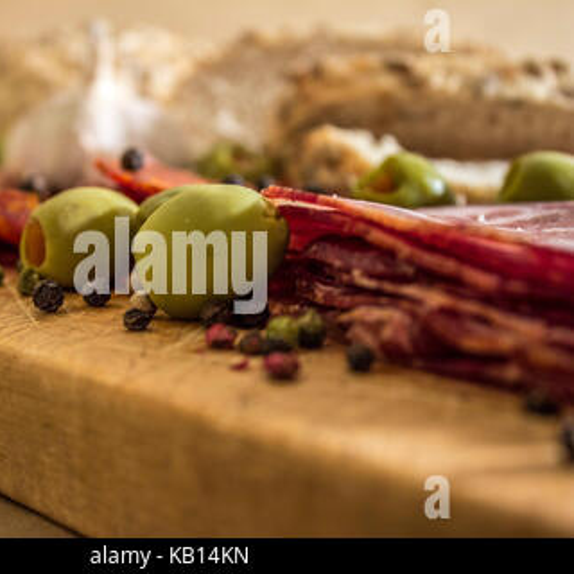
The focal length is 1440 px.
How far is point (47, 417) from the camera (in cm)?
22.6
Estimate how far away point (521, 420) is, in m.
0.201
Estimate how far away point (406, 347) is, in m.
0.217
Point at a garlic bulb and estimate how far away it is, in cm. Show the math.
Position in the image: (92, 126)
Edge pixels: (6, 151), (158, 106)
Span in the image = sqrt((158 - 6)^2 + (151 - 106)^2) = 159 px
Actual span: about 4.3 cm
Depth = focal length * actual span / span in the image = 1440 * 4.3 / 159 = 38.9 cm
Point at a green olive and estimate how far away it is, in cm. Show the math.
Position in the image: (207, 221)
Edge pixels: (149, 289), (268, 201)
Span in the image = sqrt((268 - 149)^2 + (289 - 201)^2) = 148 px
Actual span: about 2.5 cm
Depth = focal length * actual span / span in the image = 1440 * 2.5 / 148 = 24.3 cm
